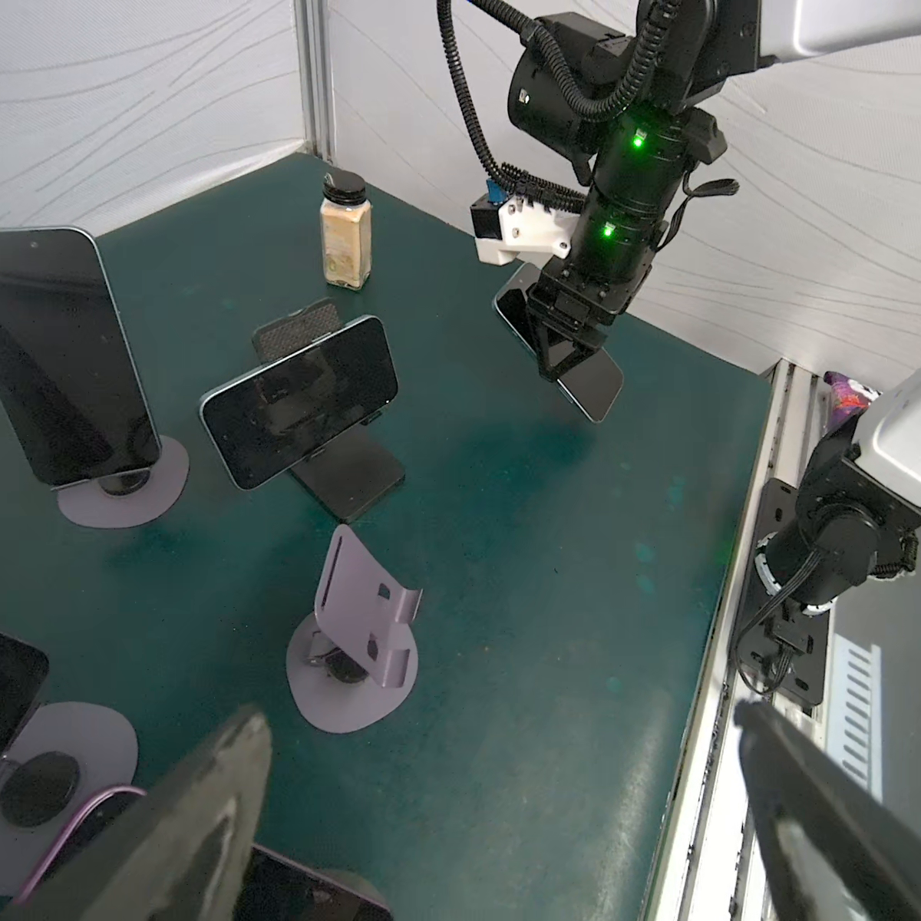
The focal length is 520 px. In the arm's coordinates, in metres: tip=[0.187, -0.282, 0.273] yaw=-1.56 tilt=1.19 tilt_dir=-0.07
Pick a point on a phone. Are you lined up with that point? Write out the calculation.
Phone: at (27, 279)
Spot straight below the gripper: (410, 865)
Error right in the picture ≈ -0.245 m
Error up in the picture ≈ 0.231 m
Picture right, in the arm's axes = (cos(yaw), sin(yaw)) = (cos(-1.56), sin(-1.56)) = (0.011, -1.000)
Picture up, in the arm's axes = (-sin(yaw), cos(yaw)) = (1.000, 0.011)
Move = error right * picture right + error up * picture up = -0.245 * (0.011, -1.000) + 0.231 * (1.000, 0.011) = (0.228, 0.248) m
New position = tip + move = (0.187, -0.282) + (0.228, 0.248) = (0.415, -0.034) m
Length of the move = sqrt(0.228^2 + 0.248^2) = 0.337 m
Lined up (within 0.02 m)? 0.337 >= 0.02, so no
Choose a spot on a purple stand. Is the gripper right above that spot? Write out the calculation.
Purple stand: at (359, 622)
Spot straight below the gripper: (410, 865)
Error right in the picture ≈ -0.043 m
Error up in the picture ≈ 0.096 m
Picture right, in the arm's axes = (cos(yaw), sin(yaw)) = (cos(-1.56), sin(-1.56)) = (0.011, -1.000)
Picture up, in the arm's axes = (-sin(yaw), cos(yaw)) = (1.000, 0.011)
Move = error right * picture right + error up * picture up = -0.043 * (0.011, -1.000) + 0.096 * (1.000, 0.011) = (0.096, 0.044) m
New position = tip + move = (0.187, -0.282) + (0.096, 0.044) = (0.283, -0.238) m
Length of the move = sqrt(0.096^2 + 0.044^2) = 0.106 m
Lined up (within 0.02 m)? 0.106 >= 0.02, so no
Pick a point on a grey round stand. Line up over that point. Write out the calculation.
Grey round stand: at (98, 510)
Spot straight below the gripper: (410, 865)
Error right in the picture ≈ -0.248 m
Error up in the picture ≈ 0.195 m
Picture right, in the arm's axes = (cos(yaw), sin(yaw)) = (cos(-1.56), sin(-1.56)) = (0.011, -1.000)
Picture up, in the arm's axes = (-sin(yaw), cos(yaw)) = (1.000, 0.011)
Move = error right * picture right + error up * picture up = -0.248 * (0.011, -1.000) + 0.195 * (1.000, 0.011) = (0.192, 0.250) m
New position = tip + move = (0.187, -0.282) + (0.192, 0.250) = (0.379, -0.032) m
Length of the move = sqrt(0.192^2 + 0.250^2) = 0.315 m
Lined up to begin with (within 0.02 m)? 0.315 >= 0.02, so no
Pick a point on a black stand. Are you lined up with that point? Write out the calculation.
Black stand: at (349, 474)
Spot straight below the gripper: (410, 865)
Error right in the picture ≈ -0.076 m
Error up in the picture ≈ 0.243 m
Picture right, in the arm's axes = (cos(yaw), sin(yaw)) = (cos(-1.56), sin(-1.56)) = (0.011, -1.000)
Picture up, in the arm's axes = (-sin(yaw), cos(yaw)) = (1.000, 0.011)
Move = error right * picture right + error up * picture up = -0.076 * (0.011, -1.000) + 0.243 * (1.000, 0.011) = (0.242, 0.079) m
New position = tip + move = (0.187, -0.282) + (0.242, 0.079) = (0.429, -0.203) m
Length of the move = sqrt(0.242^2 + 0.079^2) = 0.255 m
Lined up (within 0.02 m)? 0.255 >= 0.02, so no
